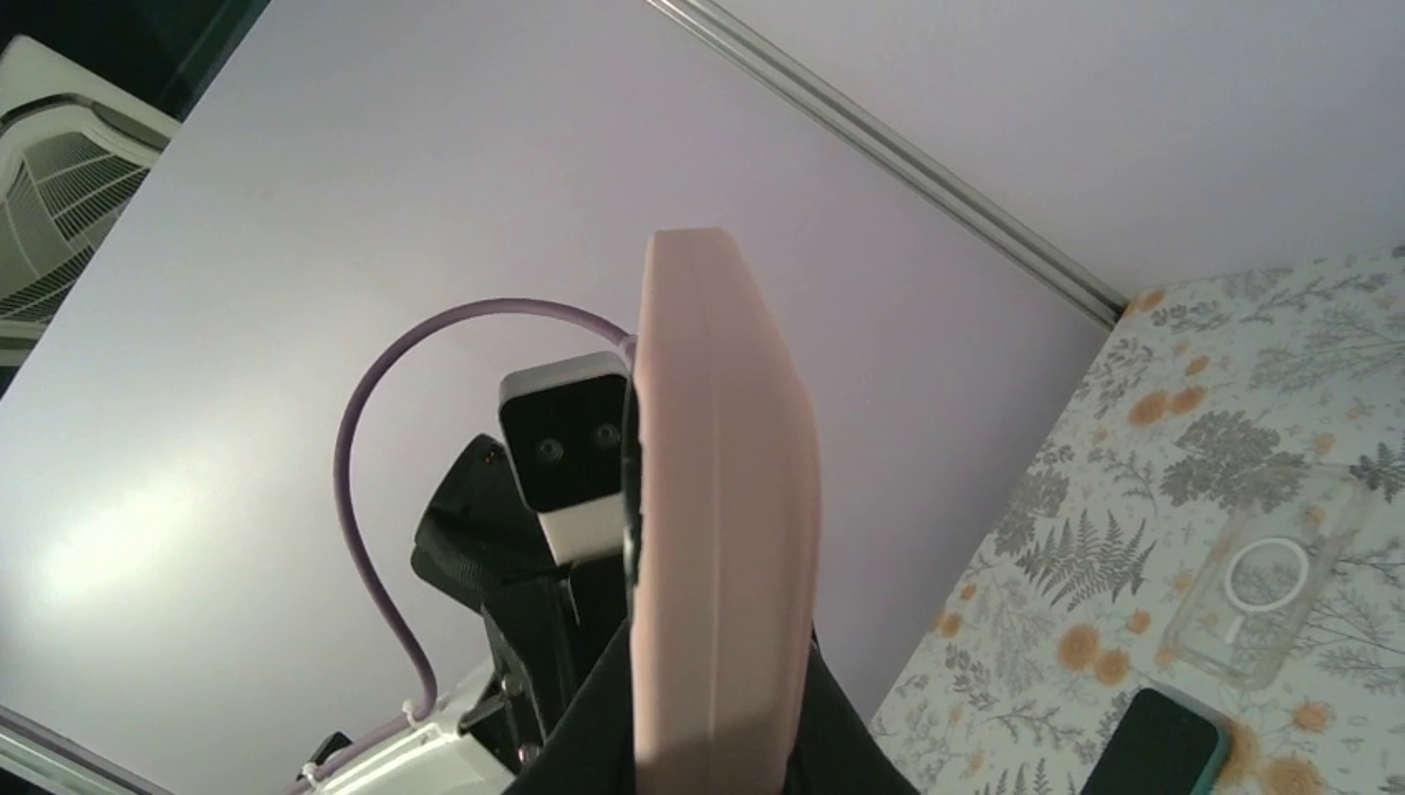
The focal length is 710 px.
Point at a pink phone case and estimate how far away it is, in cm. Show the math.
Location: (729, 554)
Edge pixels: (643, 511), (819, 513)
Size in pixels = √((819 − 643)² + (513 − 511)²) = 176 px
Physical size ≈ 1.4 cm
Distance = focal length × physical size / size in pixels = 710 × 1.4 / 176 = 5.6 cm
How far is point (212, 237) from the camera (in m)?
0.72
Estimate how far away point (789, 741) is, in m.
0.06
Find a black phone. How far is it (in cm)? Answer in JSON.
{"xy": [1168, 746], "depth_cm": 44.7}
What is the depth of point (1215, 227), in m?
0.62
